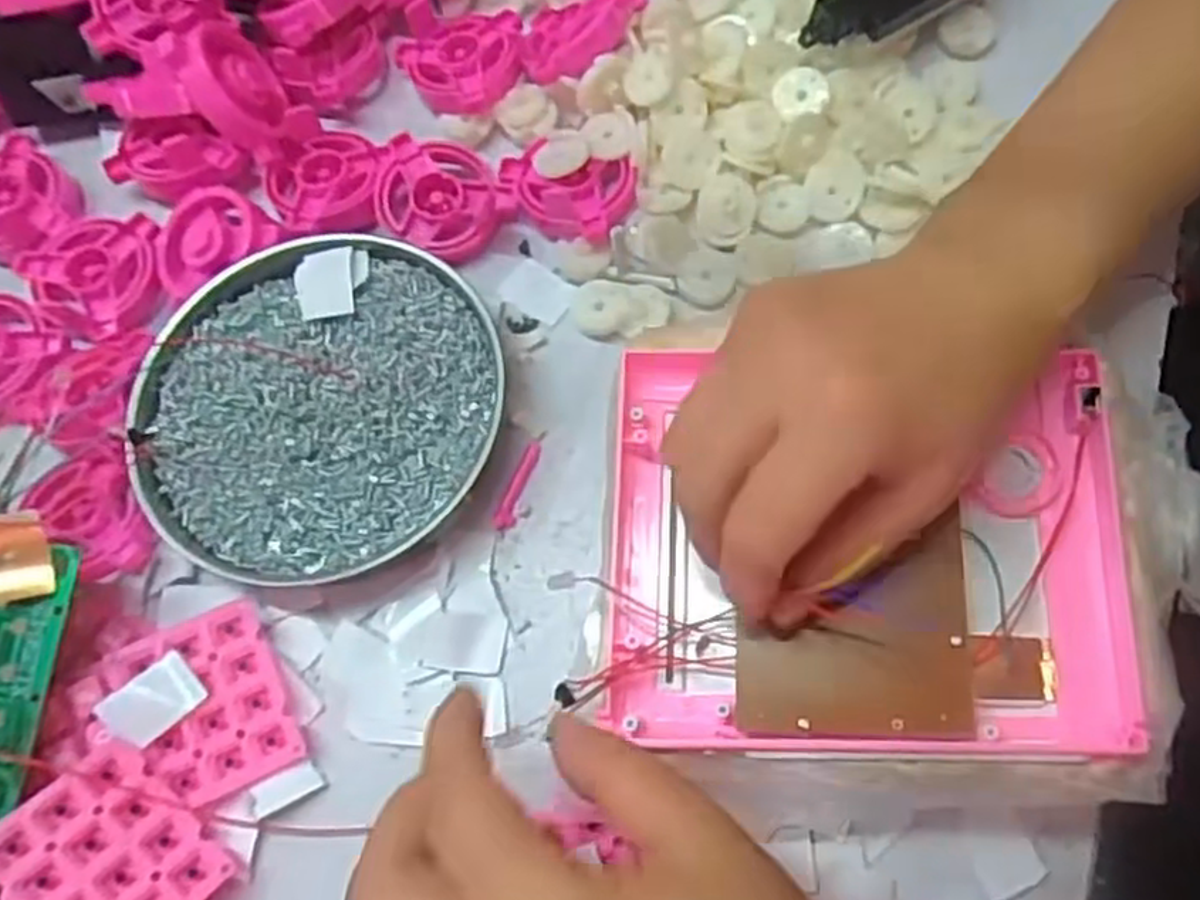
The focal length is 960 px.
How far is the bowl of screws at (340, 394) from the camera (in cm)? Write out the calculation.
Edge pixels: (125, 411), (504, 411)
True size ≈ 14.3 cm
Size in the image = 504 - 125 = 379 px
Distance from the camera = focal length · true size / size in the image = 960 · 14.3 / 379 = 36.2 cm
